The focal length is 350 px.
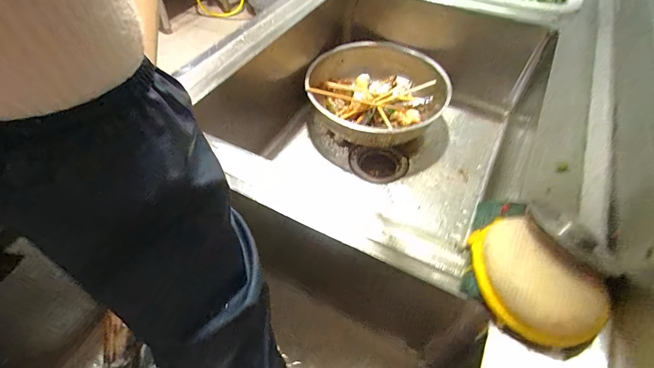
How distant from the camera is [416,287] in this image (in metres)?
0.36

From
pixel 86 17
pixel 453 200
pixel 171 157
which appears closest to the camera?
pixel 86 17

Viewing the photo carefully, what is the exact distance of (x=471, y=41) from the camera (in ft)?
2.44

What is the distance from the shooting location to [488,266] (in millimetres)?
276

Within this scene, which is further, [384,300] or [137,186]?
[384,300]

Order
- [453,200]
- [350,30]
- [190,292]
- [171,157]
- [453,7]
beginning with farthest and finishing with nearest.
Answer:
[350,30] > [453,7] > [453,200] > [190,292] > [171,157]

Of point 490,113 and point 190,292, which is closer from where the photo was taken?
point 190,292

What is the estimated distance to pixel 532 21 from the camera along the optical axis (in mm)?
620

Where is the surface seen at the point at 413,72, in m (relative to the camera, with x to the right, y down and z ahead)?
(0.179, -0.230, 0.714)

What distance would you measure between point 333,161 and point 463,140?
26.0 cm

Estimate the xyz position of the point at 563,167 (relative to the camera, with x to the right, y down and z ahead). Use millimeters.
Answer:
(257, -18, 375)

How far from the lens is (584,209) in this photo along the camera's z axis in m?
0.35

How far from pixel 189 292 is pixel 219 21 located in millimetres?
2630

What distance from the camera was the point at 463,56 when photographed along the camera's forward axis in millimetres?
811

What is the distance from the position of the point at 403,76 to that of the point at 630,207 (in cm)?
48.7

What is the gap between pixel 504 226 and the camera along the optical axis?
29.1cm

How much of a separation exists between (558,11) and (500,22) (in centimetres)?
9.3

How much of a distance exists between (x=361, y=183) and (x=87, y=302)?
428mm

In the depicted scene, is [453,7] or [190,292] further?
[453,7]

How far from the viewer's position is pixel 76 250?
0.665ft

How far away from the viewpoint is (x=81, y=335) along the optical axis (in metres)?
0.42

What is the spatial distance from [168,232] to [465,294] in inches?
9.10

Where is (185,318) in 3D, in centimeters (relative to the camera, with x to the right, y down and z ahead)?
(-9.3, 8.8, 22.6)
